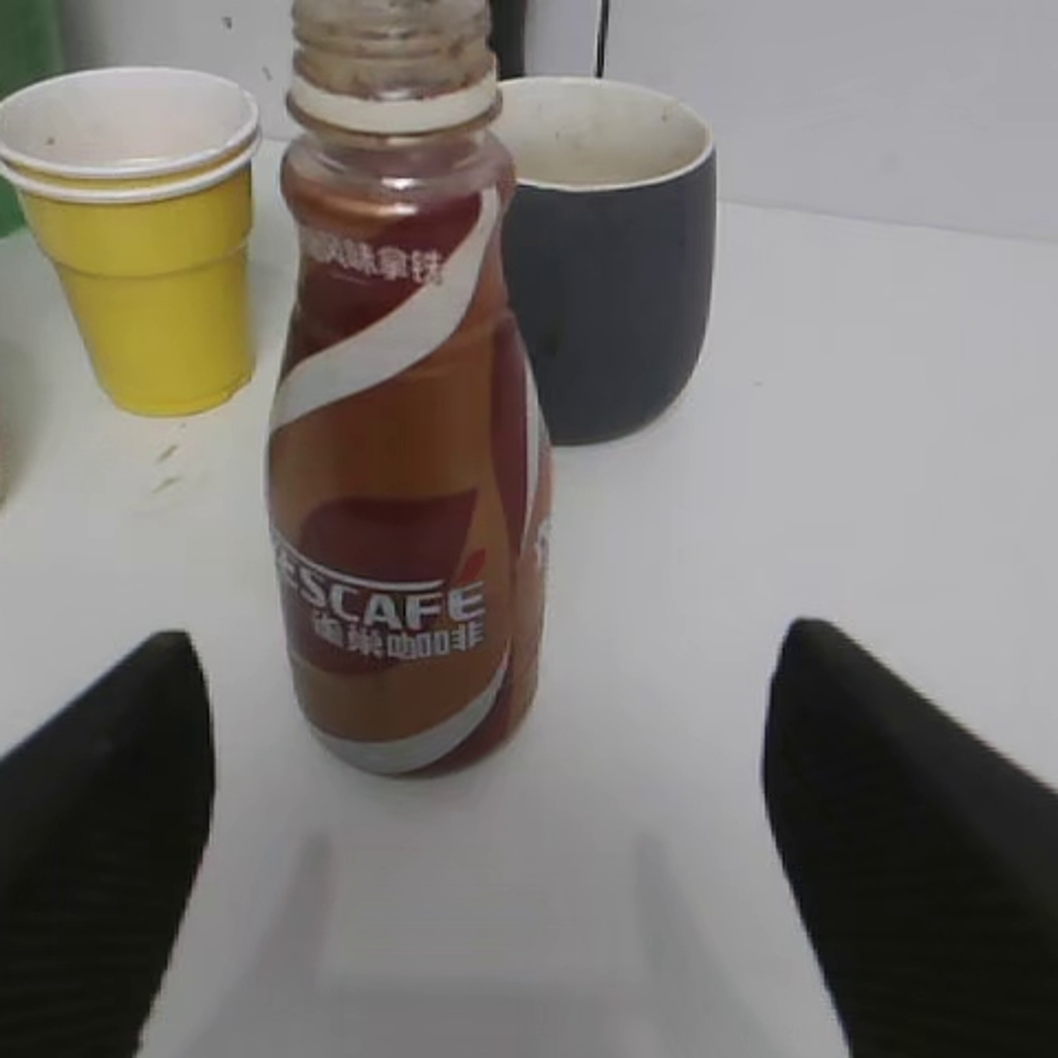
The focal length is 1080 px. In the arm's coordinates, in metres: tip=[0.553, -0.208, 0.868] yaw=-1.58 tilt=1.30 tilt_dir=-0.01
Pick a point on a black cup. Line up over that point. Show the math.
Black cup: at (607, 232)
Going straight down, the gripper lands: below the image
Gap right in the image ≈ 0.031 m
Gap up in the image ≈ 0.173 m
Image right, in the arm's axes = (cos(yaw), sin(yaw)) = (cos(-1.58), sin(-1.58)) = (-0.009, -1.000)
Image up, in the arm's axes = (-sin(yaw), cos(yaw)) = (1.000, -0.009)
Move = gap right × image right + gap up × image up = 0.031 × (-0.009, -1.000) + 0.173 × (1.000, -0.009) = (0.173, -0.033) m
New position = tip + move = (0.553, -0.208) + (0.173, -0.033) = (0.726, -0.241) m
Distance to move = √(0.173² + (-0.033)²) = 0.176 m
Lined up to begin with (within 0.02 m)? 0.176 ≥ 0.02, so no
